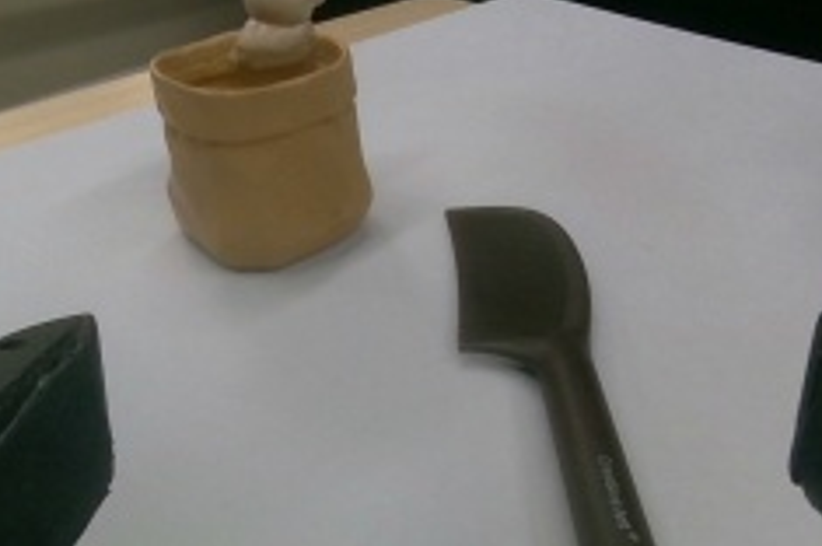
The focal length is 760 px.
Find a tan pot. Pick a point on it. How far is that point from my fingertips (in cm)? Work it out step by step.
Where the fingertips would meet: at (435, 348), depth ≈ 11.4 cm
Tan pot: at (271, 183), depth ≈ 28.6 cm
Forward = object depth − fingertip depth = 28.6 − 11.4 = 17.2 cm
Right of the fingertips ≈ -4.7 cm
Down from the fingertips ≈ -5.0 cm
Total distance = √(forward² + right² + down²) = √(17.2² + (-4.7)² + (-5.0)²) = 18.5 cm
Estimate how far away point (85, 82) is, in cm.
157.6
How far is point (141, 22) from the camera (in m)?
1.61
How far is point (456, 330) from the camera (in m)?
0.28
